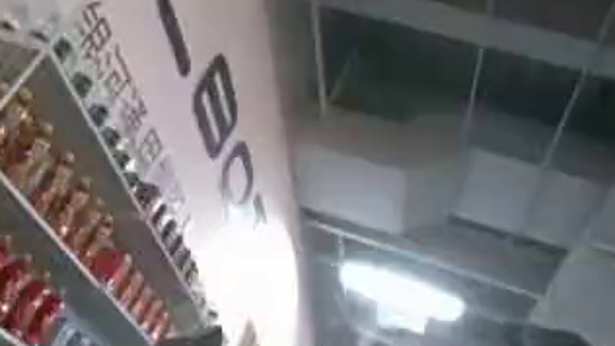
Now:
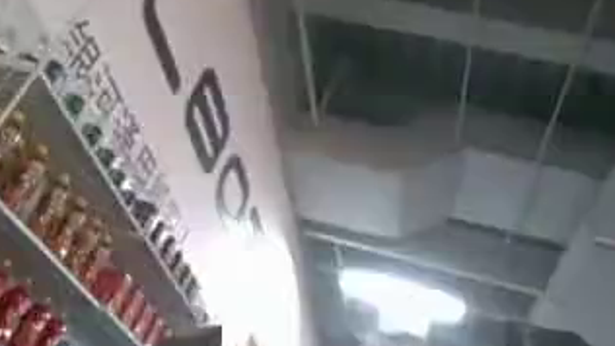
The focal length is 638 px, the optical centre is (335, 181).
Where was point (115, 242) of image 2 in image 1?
[116, 222]
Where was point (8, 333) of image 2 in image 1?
[6, 306]
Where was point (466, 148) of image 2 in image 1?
[472, 149]
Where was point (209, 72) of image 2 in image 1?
[219, 59]
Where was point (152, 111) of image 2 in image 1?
[161, 95]
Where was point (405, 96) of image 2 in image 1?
[415, 92]
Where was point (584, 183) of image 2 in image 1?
[590, 190]
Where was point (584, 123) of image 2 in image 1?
[592, 130]
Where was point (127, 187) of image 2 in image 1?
[131, 169]
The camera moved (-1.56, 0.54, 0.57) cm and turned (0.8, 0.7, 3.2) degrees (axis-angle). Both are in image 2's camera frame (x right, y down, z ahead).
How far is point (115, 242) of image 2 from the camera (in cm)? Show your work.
Same point in image 1: (116, 222)
Lens distortion: small
Corrected for the turn = (116, 222) rotated by (-0.8, -0.7, -3.2) degrees = (110, 244)
Shift in x = 110 - 115 = -5 px, too small to triangulate
Depth ≈ 184.7 cm
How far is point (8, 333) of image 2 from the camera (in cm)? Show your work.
Same point in image 1: (6, 306)
Lens distortion: small
Corrected for the turn = (6, 306) rotated by (-0.8, -0.7, -3.2) degrees = (3, 335)
Shift in x = 3 - 8 = -5 px, too small to triangulate
Depth ≈ 147.0 cm
